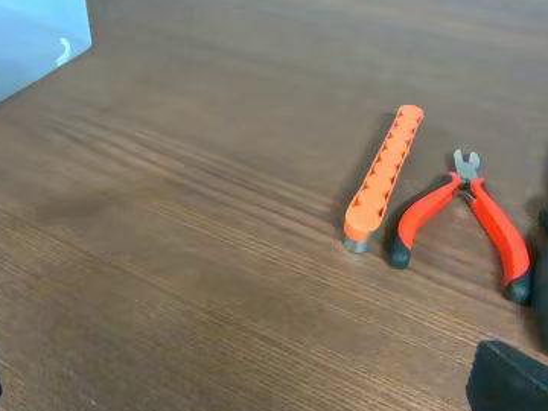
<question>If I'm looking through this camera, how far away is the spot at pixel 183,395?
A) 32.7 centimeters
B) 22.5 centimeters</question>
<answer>B</answer>
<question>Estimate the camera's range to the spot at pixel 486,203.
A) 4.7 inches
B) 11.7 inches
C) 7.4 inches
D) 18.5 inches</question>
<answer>B</answer>
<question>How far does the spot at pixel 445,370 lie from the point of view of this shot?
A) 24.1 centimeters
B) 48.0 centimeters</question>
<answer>A</answer>
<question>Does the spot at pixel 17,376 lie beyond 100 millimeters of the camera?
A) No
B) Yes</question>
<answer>B</answer>
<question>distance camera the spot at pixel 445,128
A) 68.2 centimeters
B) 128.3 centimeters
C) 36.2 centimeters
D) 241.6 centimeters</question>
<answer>C</answer>
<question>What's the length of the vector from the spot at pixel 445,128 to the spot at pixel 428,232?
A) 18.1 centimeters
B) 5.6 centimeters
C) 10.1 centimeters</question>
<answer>C</answer>
